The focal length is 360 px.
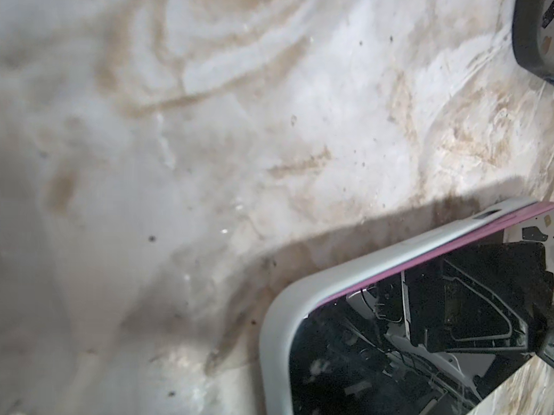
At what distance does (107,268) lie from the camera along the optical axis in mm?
68

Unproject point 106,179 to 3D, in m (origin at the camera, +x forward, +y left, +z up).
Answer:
(0.068, 0.028, 0.004)

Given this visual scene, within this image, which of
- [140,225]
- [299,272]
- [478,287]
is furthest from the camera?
[478,287]

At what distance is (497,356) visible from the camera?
0.414ft

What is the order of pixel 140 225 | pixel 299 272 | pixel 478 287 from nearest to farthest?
pixel 140 225 < pixel 299 272 < pixel 478 287

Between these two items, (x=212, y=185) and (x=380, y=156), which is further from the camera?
(x=380, y=156)

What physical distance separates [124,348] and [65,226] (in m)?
0.023

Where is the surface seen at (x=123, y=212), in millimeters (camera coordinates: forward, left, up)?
(69, 26, -1)

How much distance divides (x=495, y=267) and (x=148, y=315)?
0.114m

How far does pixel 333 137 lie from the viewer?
0.093m

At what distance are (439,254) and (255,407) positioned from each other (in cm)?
6.7

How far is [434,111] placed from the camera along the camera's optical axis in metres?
0.114

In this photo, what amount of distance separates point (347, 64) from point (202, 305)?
6.4 cm

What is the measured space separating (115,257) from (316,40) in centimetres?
6.1

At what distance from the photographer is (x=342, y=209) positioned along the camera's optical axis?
0.096 metres

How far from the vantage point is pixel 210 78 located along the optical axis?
7.6 centimetres

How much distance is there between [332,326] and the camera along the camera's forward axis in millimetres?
84

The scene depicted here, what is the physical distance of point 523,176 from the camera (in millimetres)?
155

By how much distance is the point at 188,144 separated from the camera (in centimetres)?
7.4

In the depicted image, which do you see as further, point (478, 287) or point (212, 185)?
point (478, 287)

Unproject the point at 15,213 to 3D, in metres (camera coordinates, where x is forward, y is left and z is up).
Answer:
(0.062, 0.038, -0.001)

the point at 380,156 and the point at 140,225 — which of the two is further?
the point at 380,156
